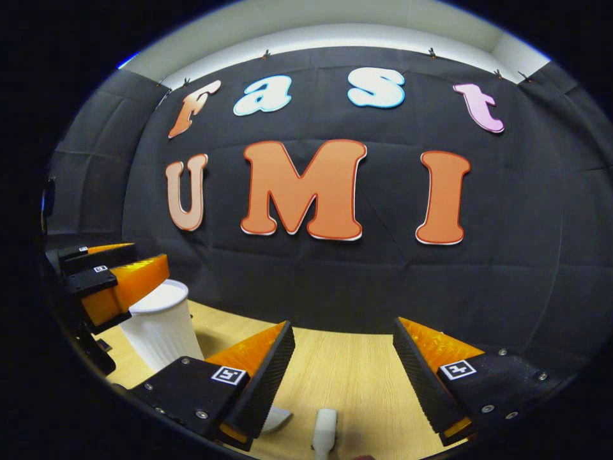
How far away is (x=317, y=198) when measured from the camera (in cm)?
42.1

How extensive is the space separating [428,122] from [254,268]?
0.581m

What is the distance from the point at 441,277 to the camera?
385 millimetres

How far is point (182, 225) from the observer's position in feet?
1.722

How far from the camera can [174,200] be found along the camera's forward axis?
0.525 metres

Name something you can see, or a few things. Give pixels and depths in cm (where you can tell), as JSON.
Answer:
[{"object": "small broom", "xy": [324, 431]}, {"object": "desk", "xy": [360, 383]}, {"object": "white ribbed garbage bin", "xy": [161, 326]}, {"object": "black cloth wall", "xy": [501, 287], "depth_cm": 33.5}]

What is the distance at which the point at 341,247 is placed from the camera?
432 millimetres

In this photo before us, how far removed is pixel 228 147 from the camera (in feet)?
1.594

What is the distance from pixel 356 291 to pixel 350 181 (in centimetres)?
27.4

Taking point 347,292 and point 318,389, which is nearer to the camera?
point 318,389

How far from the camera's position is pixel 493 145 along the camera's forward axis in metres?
0.307

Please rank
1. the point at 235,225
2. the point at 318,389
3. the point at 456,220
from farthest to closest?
the point at 235,225 → the point at 456,220 → the point at 318,389

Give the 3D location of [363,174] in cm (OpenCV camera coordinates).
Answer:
(11.6, -13.1, 40.0)

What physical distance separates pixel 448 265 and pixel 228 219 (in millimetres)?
549

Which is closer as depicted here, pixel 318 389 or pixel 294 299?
pixel 318 389

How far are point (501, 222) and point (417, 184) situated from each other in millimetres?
260

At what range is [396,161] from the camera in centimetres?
38.3

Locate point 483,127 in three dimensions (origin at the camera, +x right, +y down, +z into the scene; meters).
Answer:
(0.426, -0.305, 0.305)
